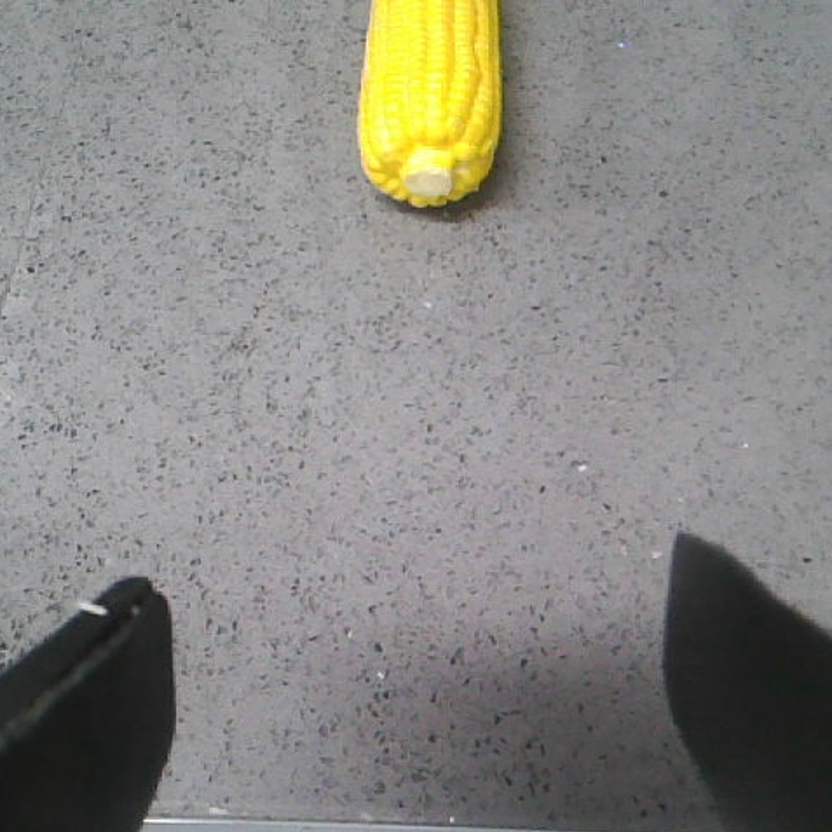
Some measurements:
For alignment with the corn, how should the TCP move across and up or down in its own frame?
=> right: 0.3 centimeters, up: 6.5 centimeters
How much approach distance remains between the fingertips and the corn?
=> 21.0 centimeters
